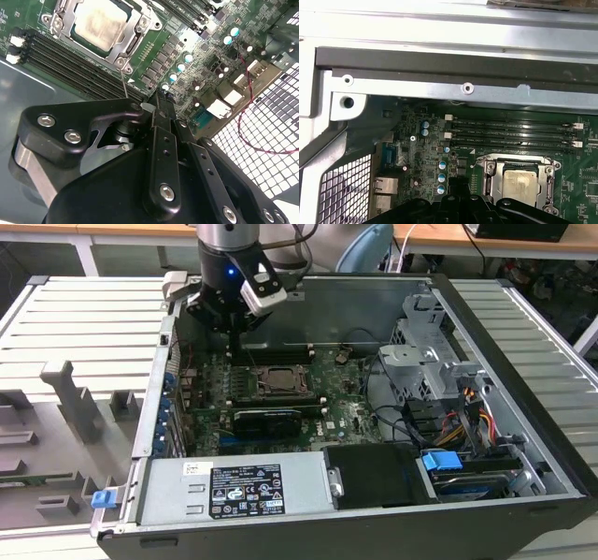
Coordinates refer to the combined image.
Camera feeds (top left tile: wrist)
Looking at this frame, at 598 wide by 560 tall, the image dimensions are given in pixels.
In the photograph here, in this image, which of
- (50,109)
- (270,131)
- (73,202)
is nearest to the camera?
(73,202)

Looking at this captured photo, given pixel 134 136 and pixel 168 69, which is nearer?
pixel 134 136

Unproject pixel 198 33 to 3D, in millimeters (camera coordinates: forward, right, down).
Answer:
(172, 46, -72)

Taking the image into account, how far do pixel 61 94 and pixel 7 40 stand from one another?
7.5cm

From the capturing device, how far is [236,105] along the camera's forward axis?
198 mm

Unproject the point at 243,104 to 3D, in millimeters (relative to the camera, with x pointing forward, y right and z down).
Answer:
(193, 99, -7)

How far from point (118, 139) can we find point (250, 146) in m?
0.122

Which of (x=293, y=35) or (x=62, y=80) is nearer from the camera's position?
(x=293, y=35)

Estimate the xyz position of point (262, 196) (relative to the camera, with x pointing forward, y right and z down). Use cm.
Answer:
(8.7, 5.4, 4.1)

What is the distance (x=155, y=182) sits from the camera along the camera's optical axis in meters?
0.064

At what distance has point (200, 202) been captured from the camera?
72 mm

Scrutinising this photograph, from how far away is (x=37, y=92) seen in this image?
0.208 m

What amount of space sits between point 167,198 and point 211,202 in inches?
0.71

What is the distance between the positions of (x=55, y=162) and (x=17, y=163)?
0.79 inches

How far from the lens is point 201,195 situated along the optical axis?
0.238ft

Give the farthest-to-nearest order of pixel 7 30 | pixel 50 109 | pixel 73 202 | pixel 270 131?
pixel 7 30 > pixel 270 131 > pixel 50 109 > pixel 73 202

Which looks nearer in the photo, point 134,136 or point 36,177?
point 36,177

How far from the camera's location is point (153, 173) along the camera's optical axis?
67 mm

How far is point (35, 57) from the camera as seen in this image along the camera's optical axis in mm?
197

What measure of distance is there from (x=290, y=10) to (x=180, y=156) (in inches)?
7.06

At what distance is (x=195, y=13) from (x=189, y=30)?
0.053ft

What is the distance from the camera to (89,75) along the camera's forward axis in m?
0.208

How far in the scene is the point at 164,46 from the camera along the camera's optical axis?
187 mm
